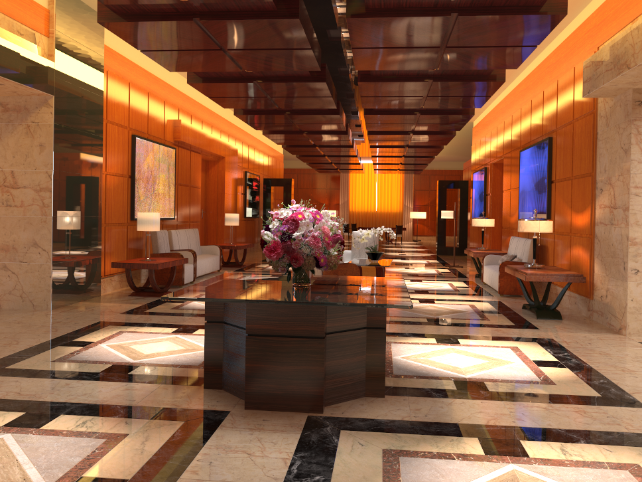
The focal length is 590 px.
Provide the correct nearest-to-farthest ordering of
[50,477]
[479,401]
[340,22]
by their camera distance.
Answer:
[50,477] → [479,401] → [340,22]

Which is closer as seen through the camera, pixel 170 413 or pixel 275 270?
pixel 170 413

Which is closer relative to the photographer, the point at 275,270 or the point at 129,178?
the point at 275,270

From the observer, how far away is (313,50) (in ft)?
23.6

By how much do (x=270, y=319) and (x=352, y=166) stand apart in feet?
67.3

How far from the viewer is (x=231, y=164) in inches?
627

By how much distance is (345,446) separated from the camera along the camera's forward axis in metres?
3.31

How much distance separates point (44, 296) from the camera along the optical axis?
24.8ft

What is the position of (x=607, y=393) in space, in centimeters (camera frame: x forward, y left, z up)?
(440, -213, -113)

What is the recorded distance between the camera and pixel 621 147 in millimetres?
6693

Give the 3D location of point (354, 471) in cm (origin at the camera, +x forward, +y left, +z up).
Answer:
(299, -17, -116)

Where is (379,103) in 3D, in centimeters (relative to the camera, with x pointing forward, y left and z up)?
(1037, -103, 245)

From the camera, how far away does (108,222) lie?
360 inches

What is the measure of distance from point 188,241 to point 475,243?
8.63m

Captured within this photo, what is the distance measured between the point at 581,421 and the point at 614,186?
4.02 meters

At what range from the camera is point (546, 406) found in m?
4.07

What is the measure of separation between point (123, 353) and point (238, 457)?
2600 millimetres

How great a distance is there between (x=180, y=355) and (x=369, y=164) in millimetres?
26607

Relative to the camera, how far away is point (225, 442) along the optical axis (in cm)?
334

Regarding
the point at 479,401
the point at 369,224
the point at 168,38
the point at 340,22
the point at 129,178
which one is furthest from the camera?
the point at 369,224

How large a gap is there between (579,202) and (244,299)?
5918mm

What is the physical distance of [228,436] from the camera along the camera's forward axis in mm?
3427

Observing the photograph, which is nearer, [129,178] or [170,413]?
[170,413]
